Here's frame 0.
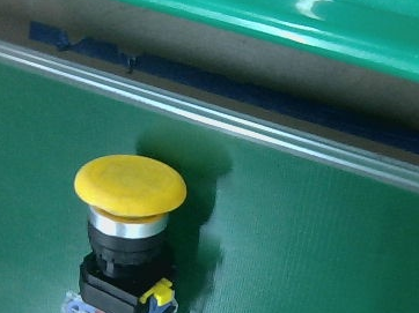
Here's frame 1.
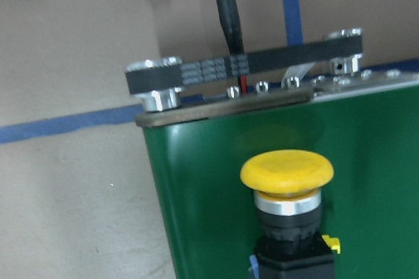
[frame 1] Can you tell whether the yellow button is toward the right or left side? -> Right
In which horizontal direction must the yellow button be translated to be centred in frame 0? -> Right
